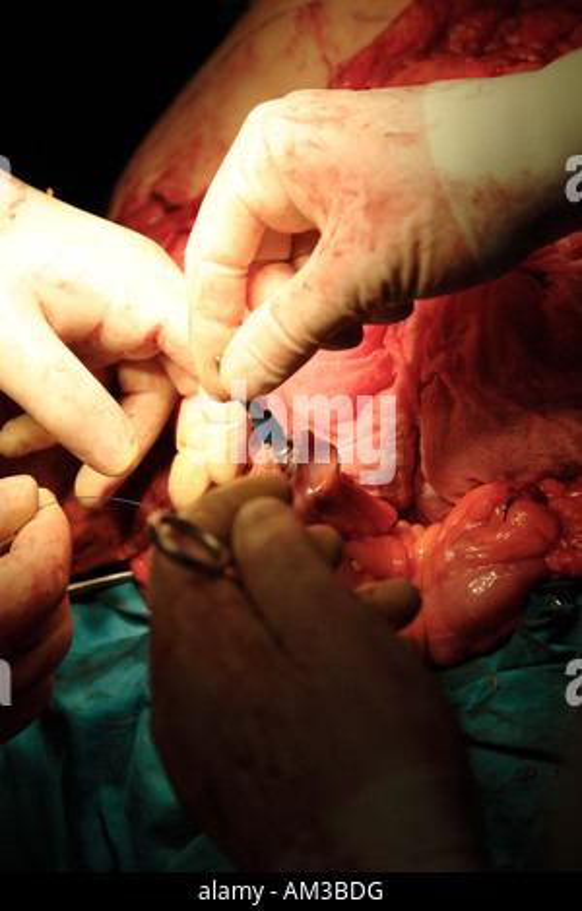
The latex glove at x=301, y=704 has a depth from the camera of 14 in.
